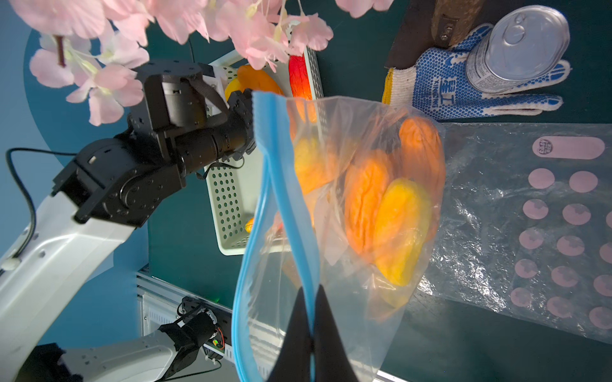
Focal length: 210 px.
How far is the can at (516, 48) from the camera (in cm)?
22.2
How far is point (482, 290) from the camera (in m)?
0.327
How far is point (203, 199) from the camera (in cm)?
55.0
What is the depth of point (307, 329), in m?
0.071
